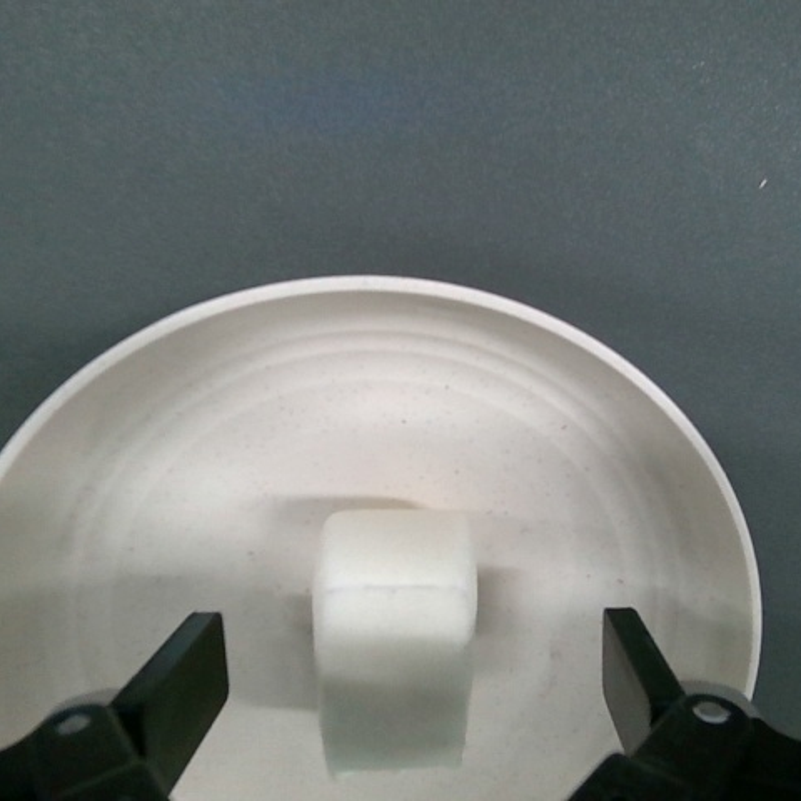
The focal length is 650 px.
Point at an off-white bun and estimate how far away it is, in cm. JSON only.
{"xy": [394, 584], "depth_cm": 14.3}
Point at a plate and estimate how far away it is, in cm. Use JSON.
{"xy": [586, 434], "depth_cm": 16.9}
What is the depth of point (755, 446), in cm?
18.5
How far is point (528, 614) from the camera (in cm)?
18.8
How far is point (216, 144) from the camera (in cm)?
15.4
